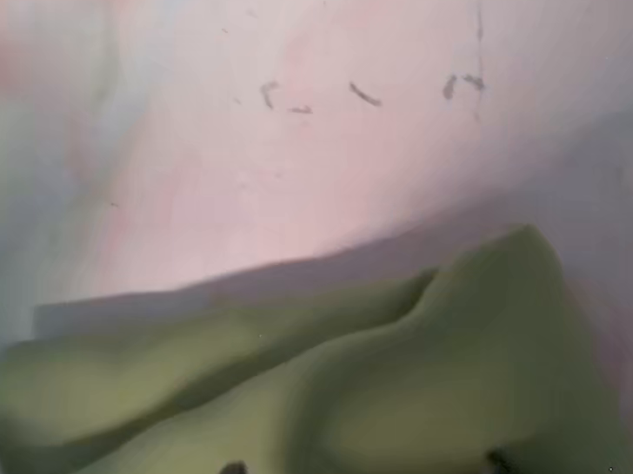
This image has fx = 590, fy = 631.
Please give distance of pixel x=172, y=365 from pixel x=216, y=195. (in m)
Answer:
0.044 m
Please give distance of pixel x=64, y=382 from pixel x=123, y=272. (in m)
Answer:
0.033 m
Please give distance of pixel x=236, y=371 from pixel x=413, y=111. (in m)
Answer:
0.075 m
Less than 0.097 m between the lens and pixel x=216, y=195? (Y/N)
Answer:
N
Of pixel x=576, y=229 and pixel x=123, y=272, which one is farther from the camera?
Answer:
pixel x=123, y=272
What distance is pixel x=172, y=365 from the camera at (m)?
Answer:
0.165 m
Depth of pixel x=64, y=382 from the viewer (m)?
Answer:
0.187 m
